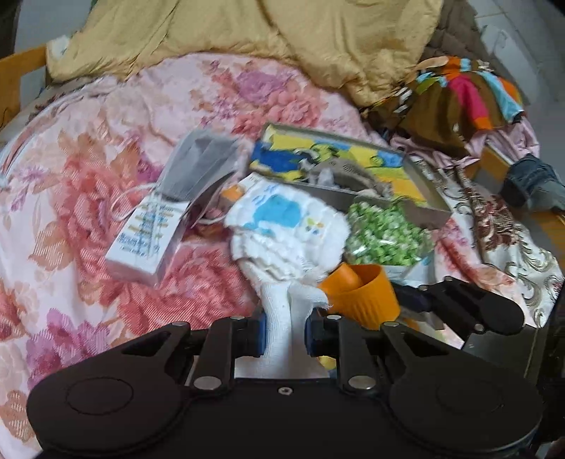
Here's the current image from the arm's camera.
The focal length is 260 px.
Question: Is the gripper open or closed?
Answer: It looks closed on something white.

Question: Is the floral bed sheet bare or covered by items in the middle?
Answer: Covered

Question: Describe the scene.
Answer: A bed with a pink floral sheet holds a cluster of mixed items, including a white box, a blue and yellow tray-like box, and crumpled white and green items. Bunched fabrics lie along the far side, with a yellowish one at the top and a multicolored pile to the right. Black gripper parts fill the bottom of the view.

Question: Is the point at <360, 295> nearer than 9 cm to the camera or not? (yes/no)
Answer: No.

Question: Given the spot at <306, 84> and the spot at <279, 245>, return the one farther from the camera. Reply in plain English.
Answer: Comparing how far the spot at <306, 84> and the spot at <279, 245> are from the camera, the farther is the spot at <306, 84>.

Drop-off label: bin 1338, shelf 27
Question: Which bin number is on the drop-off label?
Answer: The label says bin 1338.

